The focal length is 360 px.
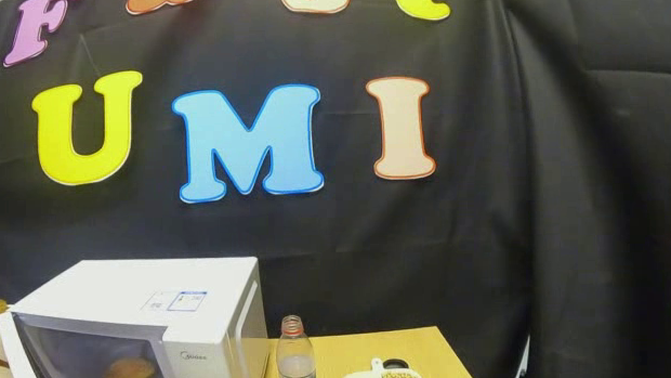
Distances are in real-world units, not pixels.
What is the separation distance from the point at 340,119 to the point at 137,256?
60.5 cm

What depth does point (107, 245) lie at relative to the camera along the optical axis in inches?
27.88

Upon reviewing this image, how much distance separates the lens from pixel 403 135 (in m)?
0.808

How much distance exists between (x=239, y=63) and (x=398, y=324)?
0.827 meters

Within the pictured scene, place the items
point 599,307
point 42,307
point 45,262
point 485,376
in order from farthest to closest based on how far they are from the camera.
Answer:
point 485,376, point 45,262, point 599,307, point 42,307

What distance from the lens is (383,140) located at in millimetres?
803

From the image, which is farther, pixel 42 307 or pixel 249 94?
pixel 249 94

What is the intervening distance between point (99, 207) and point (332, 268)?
60.4 centimetres

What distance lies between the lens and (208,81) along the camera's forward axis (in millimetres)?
737

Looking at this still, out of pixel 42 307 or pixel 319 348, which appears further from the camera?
pixel 319 348

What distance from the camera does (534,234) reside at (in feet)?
2.363

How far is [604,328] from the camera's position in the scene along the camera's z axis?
505mm

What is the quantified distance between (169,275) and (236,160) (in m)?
0.339

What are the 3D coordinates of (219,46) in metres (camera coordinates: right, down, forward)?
(-0.266, -0.402, 0.736)

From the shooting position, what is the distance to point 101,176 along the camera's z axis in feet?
2.305

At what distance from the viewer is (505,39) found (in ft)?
2.642

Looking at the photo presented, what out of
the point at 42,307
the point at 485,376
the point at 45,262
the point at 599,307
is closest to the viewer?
the point at 42,307

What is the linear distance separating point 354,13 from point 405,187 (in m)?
0.526

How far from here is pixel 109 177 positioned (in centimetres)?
70.7

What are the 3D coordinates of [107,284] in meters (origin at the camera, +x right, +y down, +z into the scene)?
(-0.387, 0.165, 0.473)

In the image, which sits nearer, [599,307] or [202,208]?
[599,307]

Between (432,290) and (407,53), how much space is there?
0.684 m

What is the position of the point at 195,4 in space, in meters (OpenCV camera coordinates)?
(-0.338, -0.556, 0.717)
